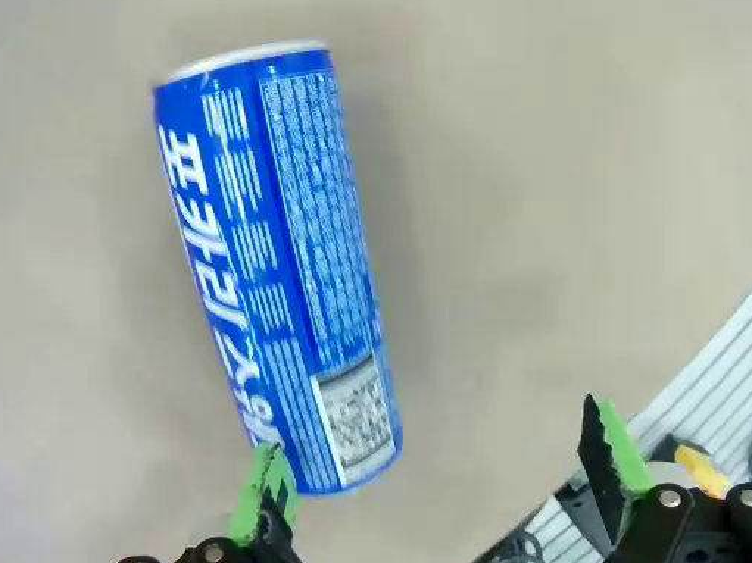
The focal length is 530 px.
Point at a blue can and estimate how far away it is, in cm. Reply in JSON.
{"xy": [278, 259], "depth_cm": 13.2}
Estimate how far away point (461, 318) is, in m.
0.212
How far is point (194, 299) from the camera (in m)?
0.184
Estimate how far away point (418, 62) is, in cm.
17.1
